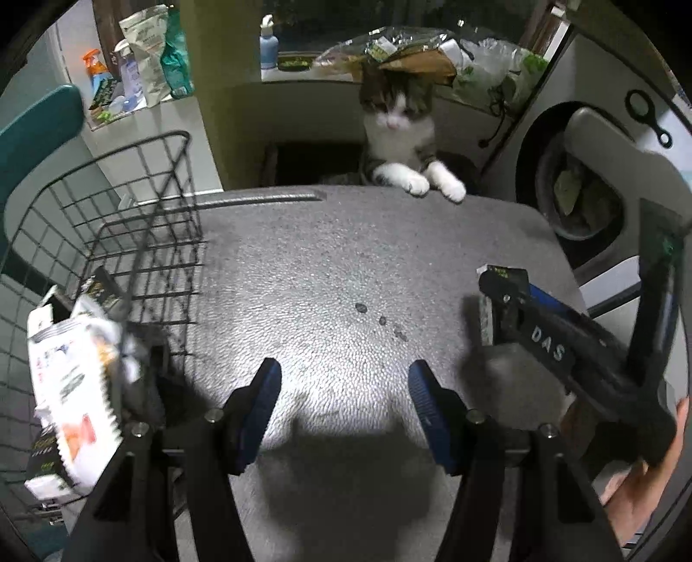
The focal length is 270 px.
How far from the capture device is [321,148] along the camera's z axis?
69.3 centimetres

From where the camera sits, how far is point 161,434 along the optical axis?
0.214 ft

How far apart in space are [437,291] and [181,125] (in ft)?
2.615

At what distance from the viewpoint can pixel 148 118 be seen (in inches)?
18.92

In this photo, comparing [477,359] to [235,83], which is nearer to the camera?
[477,359]

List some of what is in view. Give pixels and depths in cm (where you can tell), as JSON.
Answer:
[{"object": "snack bag", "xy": [73, 389]}, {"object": "wire basket", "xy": [129, 225]}, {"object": "desk", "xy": [346, 268], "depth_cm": 23.3}]

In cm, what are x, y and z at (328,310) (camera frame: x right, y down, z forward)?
(-1.2, 1.5, 21.7)

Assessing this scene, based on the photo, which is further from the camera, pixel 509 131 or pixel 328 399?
pixel 509 131

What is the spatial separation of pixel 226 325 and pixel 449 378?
0.192m

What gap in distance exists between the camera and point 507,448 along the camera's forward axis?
6.1 cm

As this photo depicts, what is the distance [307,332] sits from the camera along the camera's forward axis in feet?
0.683

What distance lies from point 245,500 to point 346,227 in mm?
262

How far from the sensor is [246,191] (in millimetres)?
252

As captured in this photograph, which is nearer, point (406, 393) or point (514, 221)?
point (406, 393)

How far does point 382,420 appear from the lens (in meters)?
0.188

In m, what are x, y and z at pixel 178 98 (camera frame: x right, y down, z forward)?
(-0.442, -0.523, 0.461)

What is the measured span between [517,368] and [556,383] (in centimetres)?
7.0

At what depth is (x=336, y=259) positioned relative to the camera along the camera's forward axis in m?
0.235
